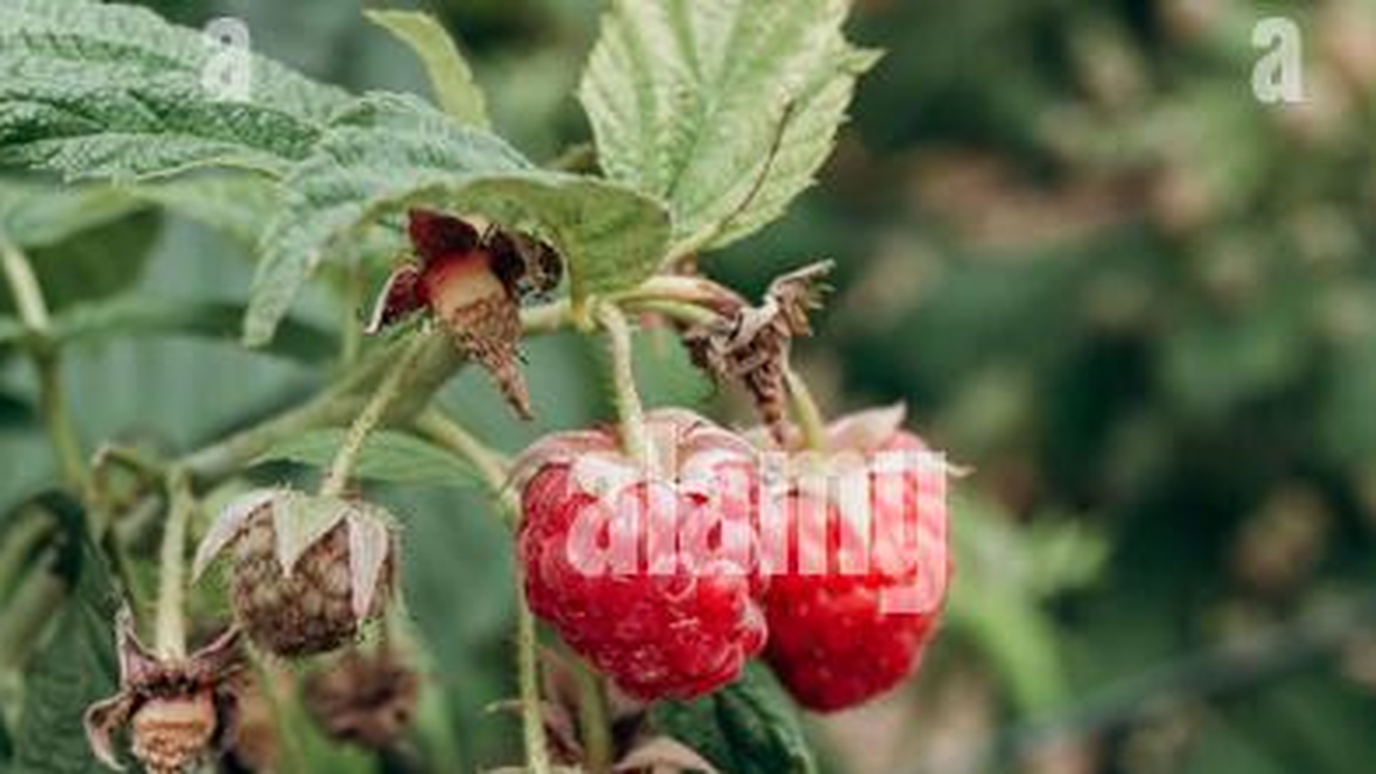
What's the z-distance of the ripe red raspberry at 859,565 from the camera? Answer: 36.2 centimetres
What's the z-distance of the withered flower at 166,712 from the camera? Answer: 32.6 centimetres
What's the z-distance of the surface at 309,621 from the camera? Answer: 32.1 centimetres
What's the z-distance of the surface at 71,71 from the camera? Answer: 31.7 centimetres
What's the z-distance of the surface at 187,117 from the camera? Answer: 31.2 centimetres
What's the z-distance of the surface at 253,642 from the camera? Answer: 32.4 centimetres
